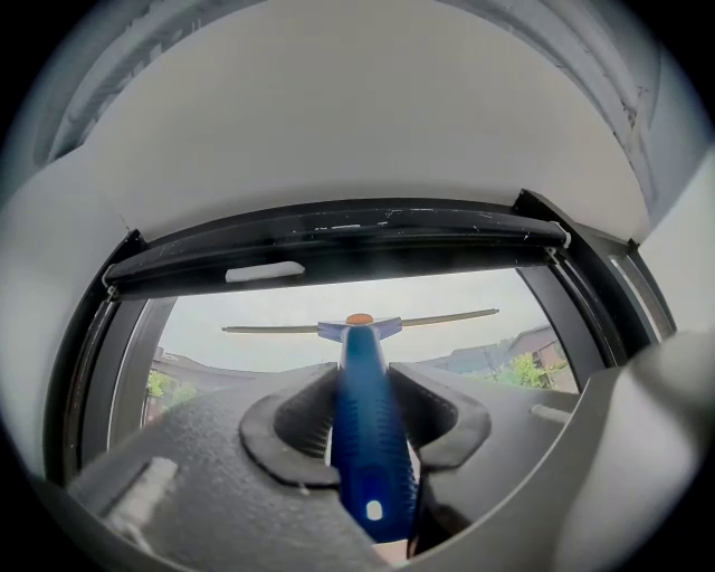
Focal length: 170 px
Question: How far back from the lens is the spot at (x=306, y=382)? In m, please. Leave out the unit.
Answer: 0.068

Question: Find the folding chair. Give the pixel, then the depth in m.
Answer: Not in this picture

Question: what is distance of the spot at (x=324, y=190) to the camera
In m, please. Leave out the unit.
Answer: 0.234

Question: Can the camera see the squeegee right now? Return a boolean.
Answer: True

